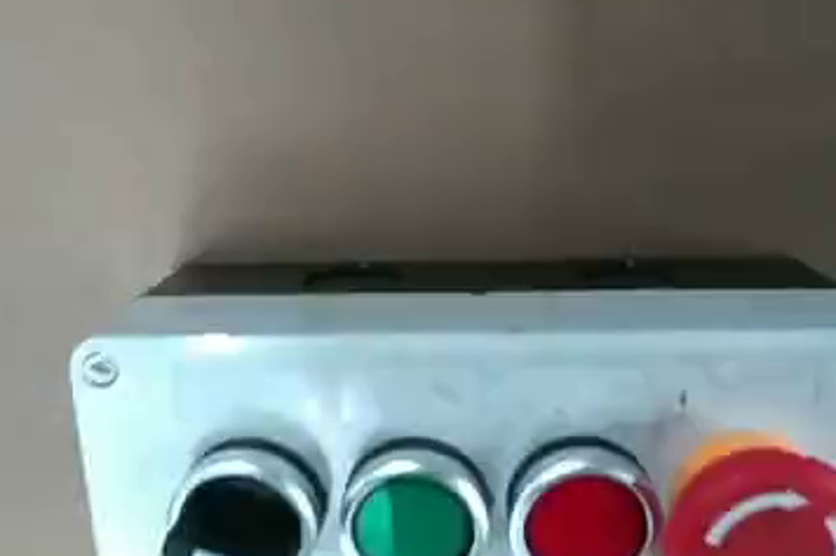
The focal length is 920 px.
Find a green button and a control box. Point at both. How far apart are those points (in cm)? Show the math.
Green button: at (414, 533), depth ≈ 17.6 cm
Control box: at (618, 451), depth ≈ 17.8 cm
Offset across the image ≈ 4.3 cm
Depth offset = 17.8 − 17.6 = 0.2 cm
Distance = √(offset across the image² + depth offset²) = √(4.3² + 0.2²) = 4.3 cm
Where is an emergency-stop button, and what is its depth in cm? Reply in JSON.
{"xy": [769, 540], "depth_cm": 16.4}
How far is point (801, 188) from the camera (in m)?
0.23
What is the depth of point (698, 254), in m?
0.24
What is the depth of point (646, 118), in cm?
22.8
